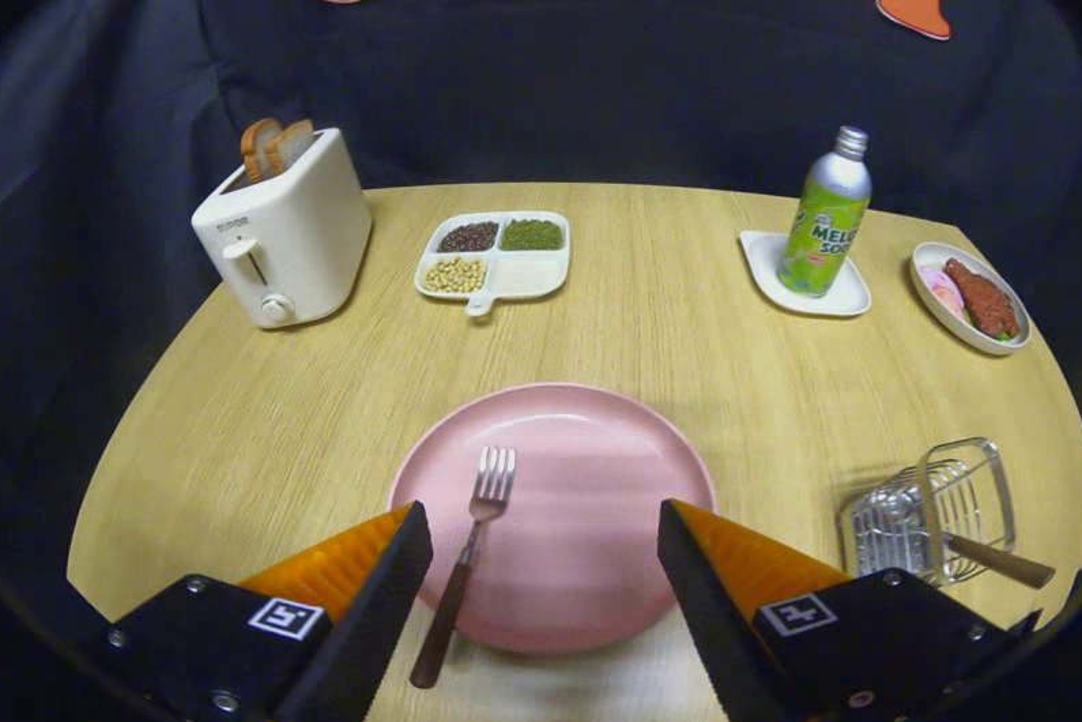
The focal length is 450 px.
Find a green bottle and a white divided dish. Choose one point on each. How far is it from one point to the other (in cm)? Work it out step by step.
Green bottle: pixel (824, 222), depth ≈ 32.9 cm
White divided dish: pixel (496, 256), depth ≈ 44.7 cm
Difference in the image plane ≈ 29.8 cm
Depth difference = 44.7 - 32.9 = 11.8 cm
Straight-line distance = √(difference in the image plane² + depth difference²) = √(29.8² + 11.8²) = 32.1 cm
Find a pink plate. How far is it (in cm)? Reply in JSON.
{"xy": [588, 508], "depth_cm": 26.5}
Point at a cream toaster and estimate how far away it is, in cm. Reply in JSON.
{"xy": [283, 232], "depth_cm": 33.1}
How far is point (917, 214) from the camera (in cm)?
59.5
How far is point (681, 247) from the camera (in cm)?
47.4
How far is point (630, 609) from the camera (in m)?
0.211
